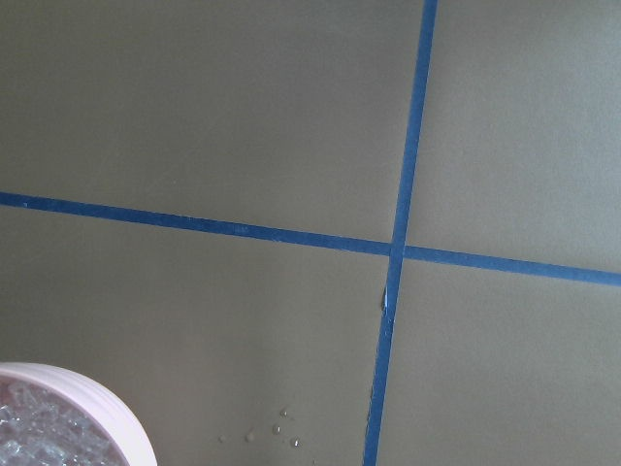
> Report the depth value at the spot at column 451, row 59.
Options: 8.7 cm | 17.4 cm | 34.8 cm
34.8 cm
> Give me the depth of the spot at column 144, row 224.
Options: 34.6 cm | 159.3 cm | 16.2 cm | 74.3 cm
34.6 cm
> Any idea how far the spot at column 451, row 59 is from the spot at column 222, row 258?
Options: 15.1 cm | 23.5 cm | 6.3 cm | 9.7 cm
23.5 cm
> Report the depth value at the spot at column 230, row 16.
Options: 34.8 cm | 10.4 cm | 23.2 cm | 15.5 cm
34.8 cm
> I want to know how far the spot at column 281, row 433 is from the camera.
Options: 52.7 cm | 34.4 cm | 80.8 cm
34.4 cm
